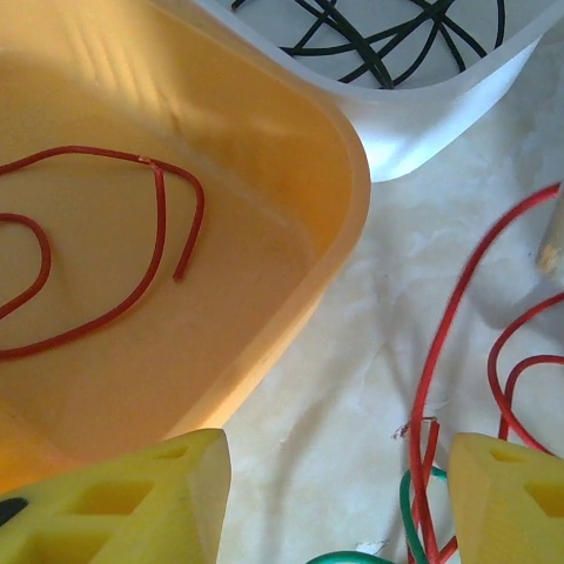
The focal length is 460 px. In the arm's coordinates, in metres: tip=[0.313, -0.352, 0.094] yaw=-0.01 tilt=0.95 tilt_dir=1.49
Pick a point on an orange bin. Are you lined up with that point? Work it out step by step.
Orange bin: pixel (120, 75)
Going straight down, the gripper lands at: (317, 486)
Offset right in the image ≈ -0.097 m
Offset up in the image ≈ 0.172 m
Image right, in the arm's axes = (cos(yaw), sin(yaw)) = (cos(-0.01), sin(-0.01)) = (1.000, -0.010)
Image up, in the arm's axes = (-sin(yaw), cos(yaw)) = (0.010, 1.000)
Move = offset right × image right + offset up × image up = -0.097 × (1.000, -0.010) + 0.172 × (0.010, 1.000) = (-0.095, 0.173) m
New position = tip + move = (0.313, -0.352) + (-0.095, 0.173) = (0.218, -0.179) m
Length of the move = √((-0.095)² + 0.173²) = 0.197 m
Lined up (within 0.02 m)? 0.197 ≥ 0.02, so no
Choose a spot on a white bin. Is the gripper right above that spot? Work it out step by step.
White bin: pixel (407, 123)
Going straight down, the gripper lands at: (317, 486)
Offset right in the image ≈ 0.028 m
Offset up in the image ≈ 0.119 m
Image right, in the arm's axes = (cos(yaw), sin(yaw)) = (cos(-0.01), sin(-0.01)) = (1.000, -0.010)
Image up, in the arm's axes = (-sin(yaw), cos(yaw)) = (0.010, 1.000)
Move = offset right × image right + offset up × image up = 0.028 × (1.000, -0.010) + 0.119 × (0.010, 1.000) = (0.029, 0.119) m
New position = tip + move = (0.313, -0.352) + (0.029, 0.119) = (0.342, -0.233) m
Length of the move = √(0.029² + 0.119²) = 0.122 m
Lined up (within 0.02 m)? 0.122 ≥ 0.02, so no
